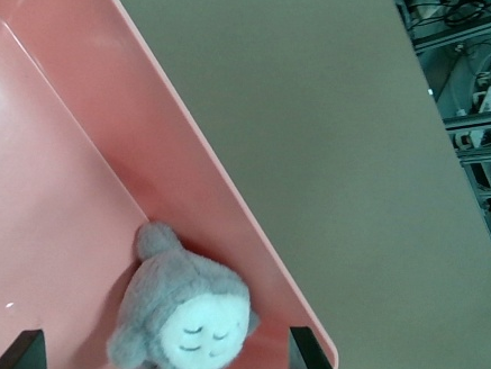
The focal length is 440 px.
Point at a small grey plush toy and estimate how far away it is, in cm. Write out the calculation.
Location: (187, 318)
Edge pixels: (125, 296), (225, 367)
Size in the image = sqrt((225 - 125)**2 + (367 - 296)**2) = 123 px
Physical size ~ 7.9 cm
Depth = focal length * physical size / size in the image = 440 * 7.9 / 123 = 28.3 cm
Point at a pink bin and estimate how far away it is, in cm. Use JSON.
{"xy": [15, 129], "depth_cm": 27.1}
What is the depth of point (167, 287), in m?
0.264
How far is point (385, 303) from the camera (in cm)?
52.2
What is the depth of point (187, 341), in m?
0.261
